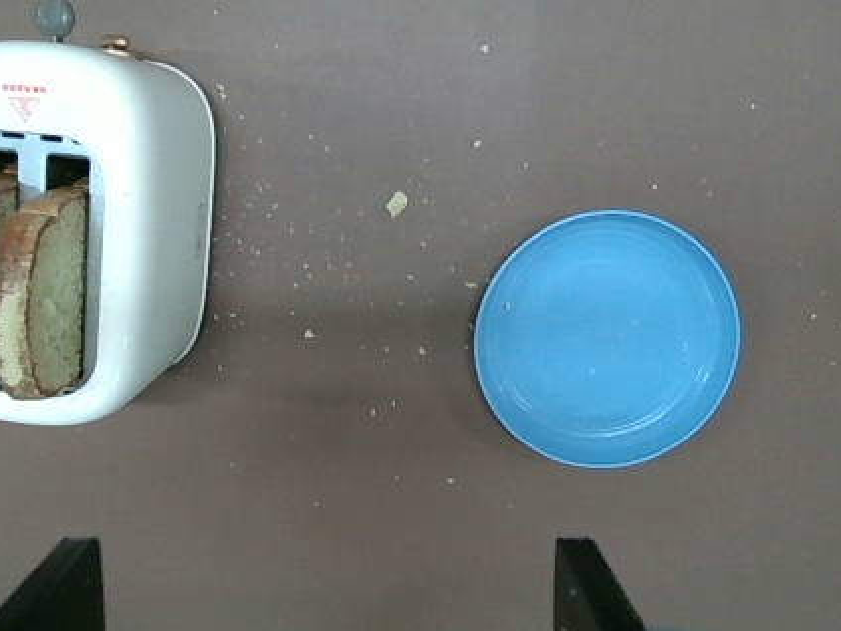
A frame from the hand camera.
Q: Looking at the gripper, is the slice at (40, 258) off to its left or its right?
A: left
Q: I need the approach-axis distance from the fingertips to the slice at (40, 258).
A: 21.8 cm
Q: My hand camera: how far up or down to the slice at (40, 258) from my aim?
A: 4.5 cm up
